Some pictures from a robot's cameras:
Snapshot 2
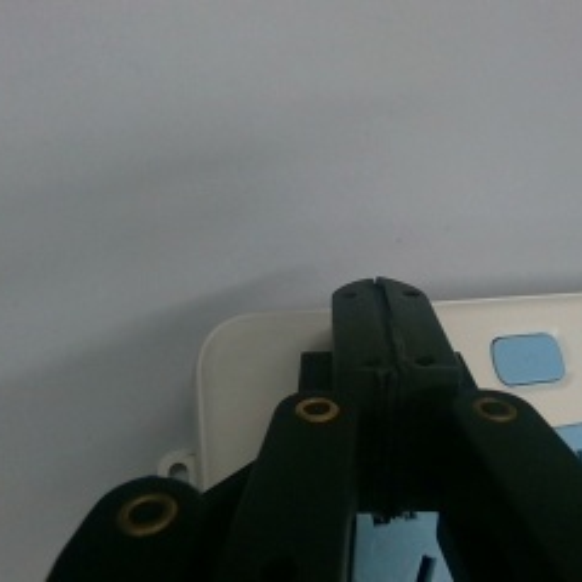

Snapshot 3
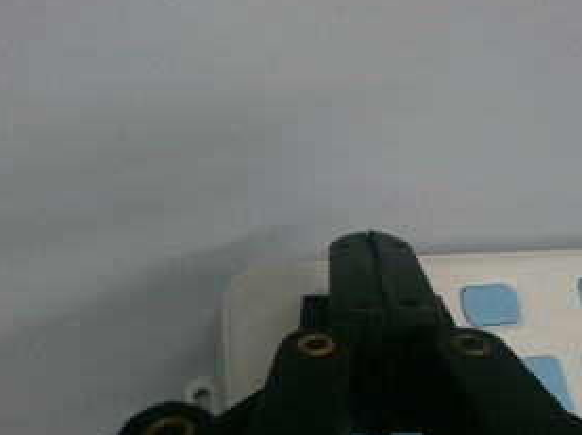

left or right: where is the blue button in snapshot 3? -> right
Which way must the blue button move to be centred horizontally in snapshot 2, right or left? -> left
